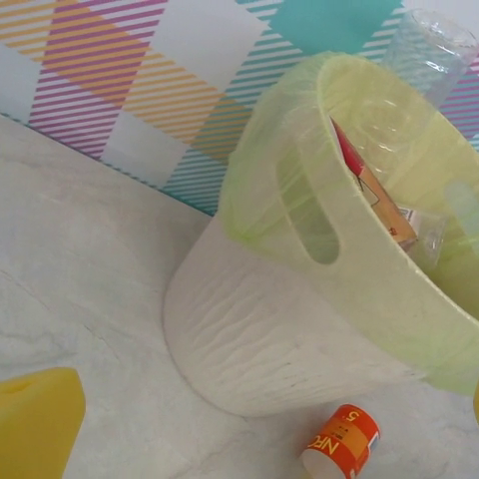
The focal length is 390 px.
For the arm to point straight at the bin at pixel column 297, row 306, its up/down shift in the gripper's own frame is 0.08 meters down.
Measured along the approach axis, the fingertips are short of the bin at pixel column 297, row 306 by 0.15 meters.
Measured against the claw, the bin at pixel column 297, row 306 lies right.
